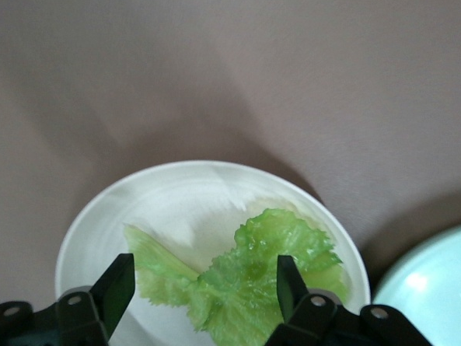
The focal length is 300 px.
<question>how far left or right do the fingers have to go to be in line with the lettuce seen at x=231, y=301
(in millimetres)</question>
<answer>right 16</answer>
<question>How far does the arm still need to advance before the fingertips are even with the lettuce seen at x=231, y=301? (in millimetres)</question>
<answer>61</answer>
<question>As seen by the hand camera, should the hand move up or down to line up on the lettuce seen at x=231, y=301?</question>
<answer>down</answer>
